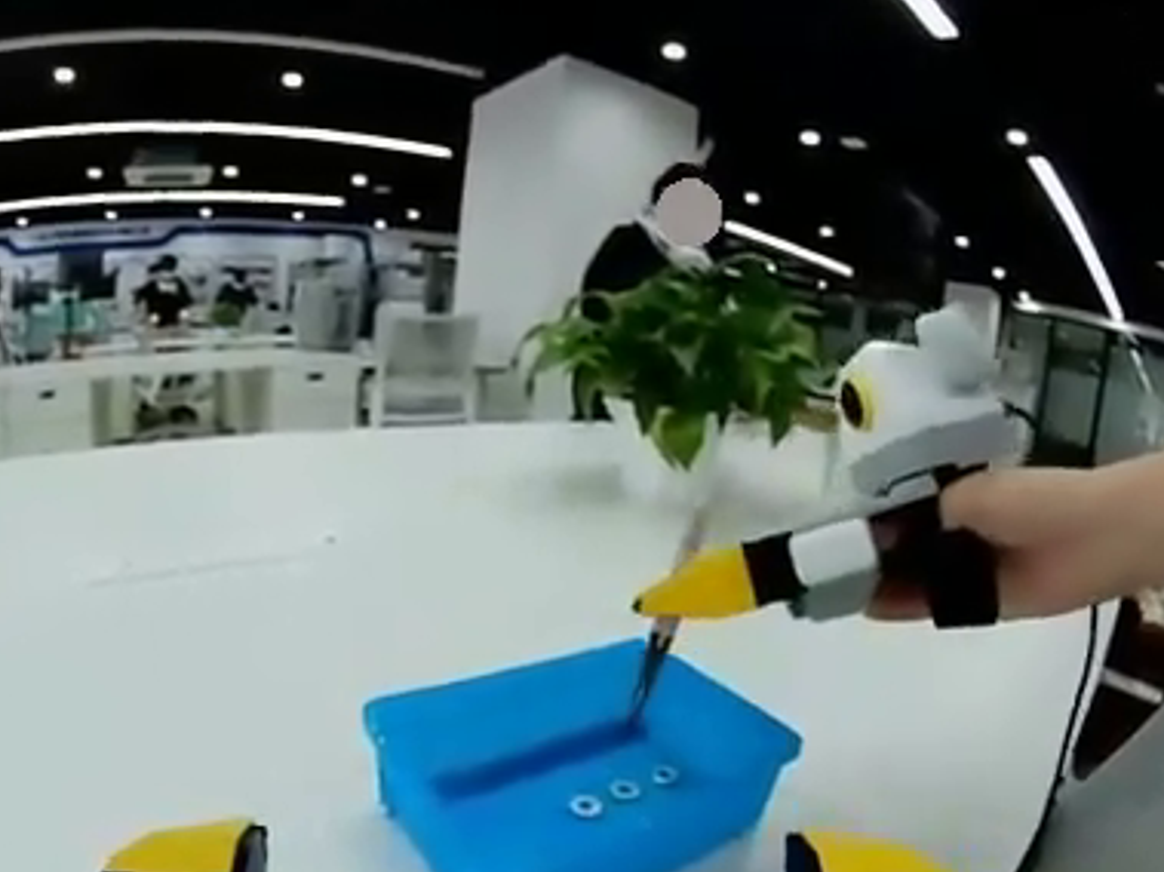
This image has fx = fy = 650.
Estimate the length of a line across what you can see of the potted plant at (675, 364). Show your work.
Physical size ~ 24.9 cm
Edges: (648, 282), (710, 469)
Size in the image = sqrt((710 - 648)**2 + (469 - 282)**2) = 197 px
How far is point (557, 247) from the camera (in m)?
2.930
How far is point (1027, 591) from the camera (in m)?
0.217
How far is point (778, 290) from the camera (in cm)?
74.2
